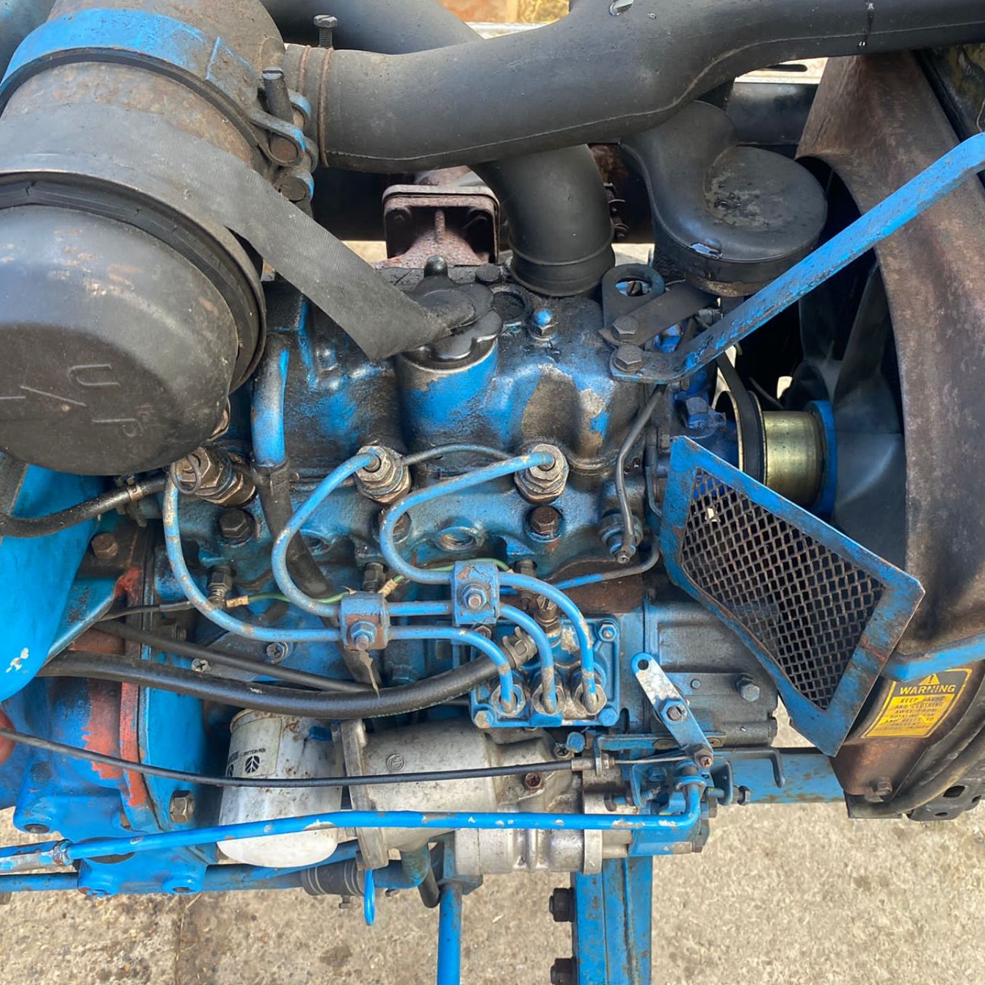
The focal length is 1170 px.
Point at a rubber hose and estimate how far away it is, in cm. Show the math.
Position in the image: (271, 693)
Edge pixels: (39, 672), (495, 677)
Size in pixels = sqrt((495 - 39)^2 + (677 - 672)^2) = 456 px
True size: about 35.1 cm
Distance = focal length * true size / size in pixels = 1170 * 35.1 / 456 = 90.1 cm
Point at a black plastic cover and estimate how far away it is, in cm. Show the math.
Position in the image: (724, 203)
Edge pixels: (643, 133), (794, 263)
Size in pixels = sqrt((794 - 643)^2 + (263 - 133)^2) = 199 px
True size: about 14.7 cm
Distance = focal length * true size / size in pixels = 1170 * 14.7 / 199 = 86.4 cm
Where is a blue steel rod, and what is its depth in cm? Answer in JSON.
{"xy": [904, 214], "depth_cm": 73.8}
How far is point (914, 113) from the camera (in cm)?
87.6
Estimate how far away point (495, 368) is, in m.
0.865
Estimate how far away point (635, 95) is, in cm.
78.8
